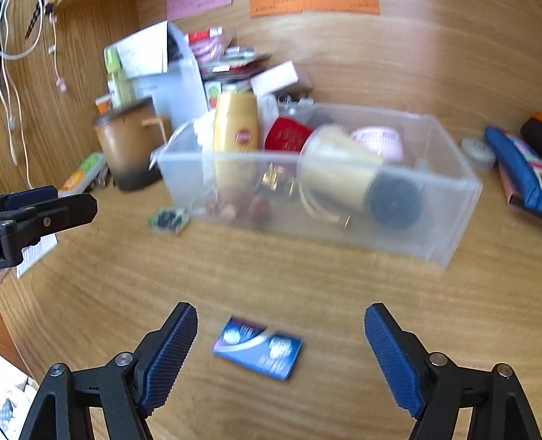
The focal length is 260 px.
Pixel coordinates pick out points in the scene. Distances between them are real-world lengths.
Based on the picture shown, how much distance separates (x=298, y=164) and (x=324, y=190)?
2.6cm

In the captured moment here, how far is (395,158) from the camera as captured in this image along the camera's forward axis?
0.228 meters

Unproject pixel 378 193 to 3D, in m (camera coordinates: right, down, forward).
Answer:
(0.070, -0.018, 0.155)

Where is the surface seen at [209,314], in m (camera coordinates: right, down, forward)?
(-0.043, 0.064, 0.162)

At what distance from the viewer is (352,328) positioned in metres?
0.143

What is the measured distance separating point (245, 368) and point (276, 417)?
0.115ft

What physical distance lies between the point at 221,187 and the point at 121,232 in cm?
13.8

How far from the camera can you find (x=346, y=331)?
0.465 feet

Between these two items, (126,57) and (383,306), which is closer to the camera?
(383,306)

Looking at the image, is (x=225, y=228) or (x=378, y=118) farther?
(x=378, y=118)

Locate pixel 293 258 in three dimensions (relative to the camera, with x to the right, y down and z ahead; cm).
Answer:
(1.7, 3.0, 19.6)

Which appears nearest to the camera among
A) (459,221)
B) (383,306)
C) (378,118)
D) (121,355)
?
(121,355)

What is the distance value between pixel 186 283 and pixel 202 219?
75 mm

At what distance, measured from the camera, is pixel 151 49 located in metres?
0.258

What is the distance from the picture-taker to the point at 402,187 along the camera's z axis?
0.144 meters

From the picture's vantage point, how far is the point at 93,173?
1.140 ft

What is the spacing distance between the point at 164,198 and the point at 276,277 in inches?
7.38

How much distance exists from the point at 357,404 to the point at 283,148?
228 millimetres

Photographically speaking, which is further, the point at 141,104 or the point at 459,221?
the point at 141,104

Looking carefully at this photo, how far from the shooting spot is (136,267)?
20.4cm

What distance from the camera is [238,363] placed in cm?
13.3

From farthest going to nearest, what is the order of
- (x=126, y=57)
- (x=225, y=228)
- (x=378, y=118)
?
(x=126, y=57) > (x=378, y=118) > (x=225, y=228)

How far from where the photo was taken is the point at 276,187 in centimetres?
18.4
